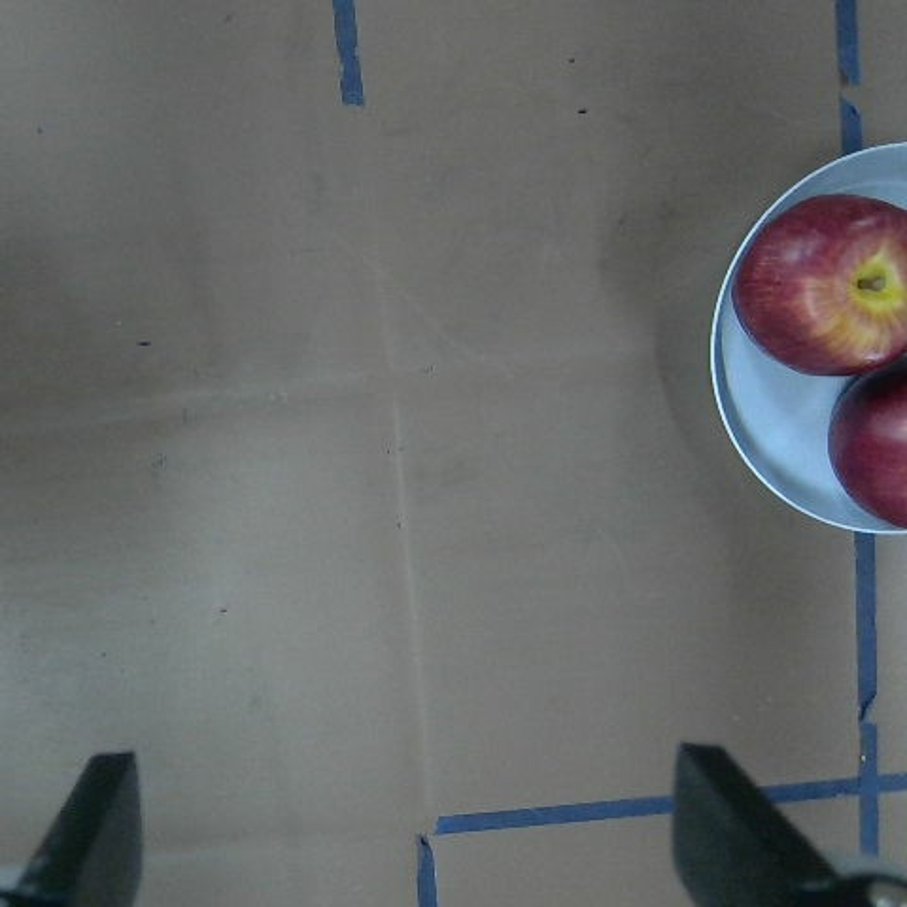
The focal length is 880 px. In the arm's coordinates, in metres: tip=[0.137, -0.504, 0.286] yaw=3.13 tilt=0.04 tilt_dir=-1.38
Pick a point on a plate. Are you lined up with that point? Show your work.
Plate: at (762, 437)
Going straight down, the gripper lands at: (370, 534)
Gap right in the picture ~ 0.193 m
Gap up in the picture ~ 0.045 m
Picture right, in the arm's axes = (cos(yaw), sin(yaw)) = (cos(3.13), sin(3.13)) = (-1.000, 0.012)
Picture up, in the arm's axes = (-sin(yaw), cos(yaw)) = (-0.012, -1.000)
Move = gap right * picture right + gap up * picture up = 0.193 * (-1.000, 0.012) + 0.045 * (-0.012, -1.000) = (-0.194, -0.043) m
New position = tip + move = (0.137, -0.504) + (-0.194, -0.043) = (-0.057, -0.547) m
Length of the move = sqrt((-0.194)**2 + (-0.043)**2) = 0.199 m
Lined up (within 0.02 m)? 0.199 >= 0.02, so no
